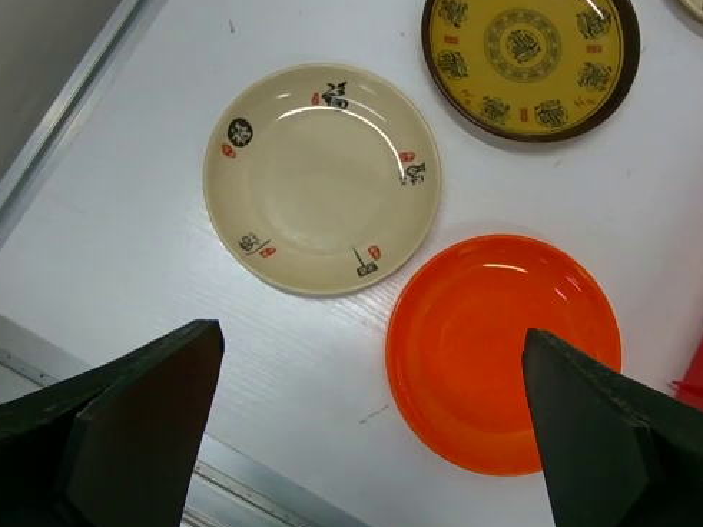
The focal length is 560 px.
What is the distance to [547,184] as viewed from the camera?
1.239ft

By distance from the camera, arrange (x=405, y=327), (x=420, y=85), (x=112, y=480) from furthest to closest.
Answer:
(x=420, y=85), (x=405, y=327), (x=112, y=480)

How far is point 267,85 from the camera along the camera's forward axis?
37.2 cm

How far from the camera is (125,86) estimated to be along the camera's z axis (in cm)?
38.9

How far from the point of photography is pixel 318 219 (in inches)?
14.60

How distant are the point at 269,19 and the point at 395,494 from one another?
329mm

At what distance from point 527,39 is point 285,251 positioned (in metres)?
0.22

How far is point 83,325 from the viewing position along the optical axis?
1.209ft

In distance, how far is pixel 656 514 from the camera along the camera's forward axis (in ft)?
0.23

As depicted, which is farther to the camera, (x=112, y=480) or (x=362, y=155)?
(x=362, y=155)

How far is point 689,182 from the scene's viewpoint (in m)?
0.38

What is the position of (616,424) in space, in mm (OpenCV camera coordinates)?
(41, 25, 84)

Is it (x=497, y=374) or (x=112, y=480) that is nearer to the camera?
(x=112, y=480)

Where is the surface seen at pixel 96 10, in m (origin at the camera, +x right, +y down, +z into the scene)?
(-0.177, -0.176, 0.405)

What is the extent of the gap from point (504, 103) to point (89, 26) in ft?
0.96

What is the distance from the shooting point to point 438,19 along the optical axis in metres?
0.39

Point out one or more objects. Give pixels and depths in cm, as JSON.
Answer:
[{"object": "orange plate", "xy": [503, 353], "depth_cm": 35.6}, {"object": "brown-and-gold plate", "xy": [530, 36], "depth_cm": 38.9}, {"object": "metal rail", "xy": [277, 521], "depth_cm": 35.5}, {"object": "cream plate", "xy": [320, 178], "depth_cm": 37.5}]

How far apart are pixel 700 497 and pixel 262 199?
1.095 feet
